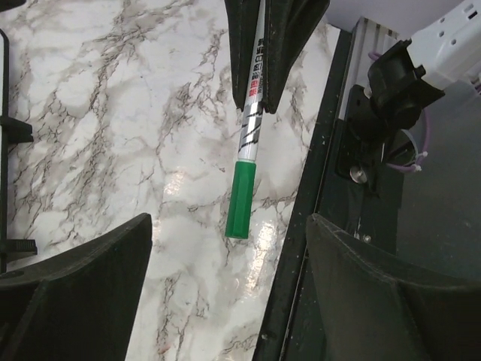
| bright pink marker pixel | no bright pink marker visible |
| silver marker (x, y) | (252, 113) |
